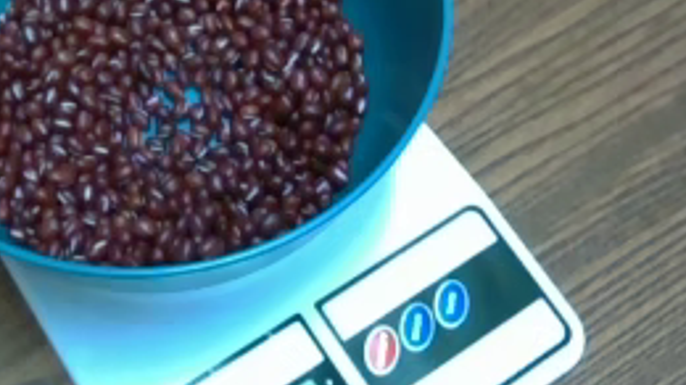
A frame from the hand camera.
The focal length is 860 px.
The camera is separated from the point at (389, 275) by 29.3 cm.
The camera is separated from the point at (167, 185) by 26.9 cm.
The camera is separated from the point at (35, 217) by 26.0 cm.
The camera is separated from the point at (117, 312) by 27.6 cm.
